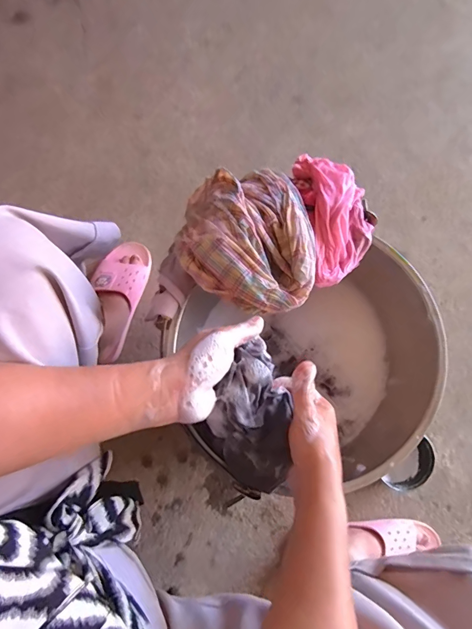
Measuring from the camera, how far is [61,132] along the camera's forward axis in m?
0.844

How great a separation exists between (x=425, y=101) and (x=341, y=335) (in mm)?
672

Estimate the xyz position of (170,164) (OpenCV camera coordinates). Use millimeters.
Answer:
(-144, -331, 833)

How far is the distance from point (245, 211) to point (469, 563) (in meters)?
0.434

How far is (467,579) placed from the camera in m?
0.370

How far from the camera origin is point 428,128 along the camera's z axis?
0.857 meters

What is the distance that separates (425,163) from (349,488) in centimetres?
73.8

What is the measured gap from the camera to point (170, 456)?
2.249 ft

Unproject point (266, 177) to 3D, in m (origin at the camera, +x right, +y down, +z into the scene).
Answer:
(0.037, -0.167, 0.460)

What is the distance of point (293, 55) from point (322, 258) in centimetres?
72.3

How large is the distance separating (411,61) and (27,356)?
1.057 metres

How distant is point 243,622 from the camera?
13.77 inches

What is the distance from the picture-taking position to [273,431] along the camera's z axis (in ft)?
1.283

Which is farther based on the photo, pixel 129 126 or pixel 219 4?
pixel 219 4

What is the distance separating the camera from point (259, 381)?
1.163 ft

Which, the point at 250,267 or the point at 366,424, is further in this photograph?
the point at 366,424

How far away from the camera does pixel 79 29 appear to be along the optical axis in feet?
3.005

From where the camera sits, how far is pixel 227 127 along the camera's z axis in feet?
2.783

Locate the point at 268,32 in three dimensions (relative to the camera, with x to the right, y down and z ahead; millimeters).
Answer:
(80, -695, 930)

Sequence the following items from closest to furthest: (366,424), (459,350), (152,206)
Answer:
(366,424), (459,350), (152,206)

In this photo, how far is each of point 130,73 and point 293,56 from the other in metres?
0.392

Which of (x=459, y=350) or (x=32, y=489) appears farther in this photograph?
(x=459, y=350)

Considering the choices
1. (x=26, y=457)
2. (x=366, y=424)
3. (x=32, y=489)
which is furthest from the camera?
(x=366, y=424)
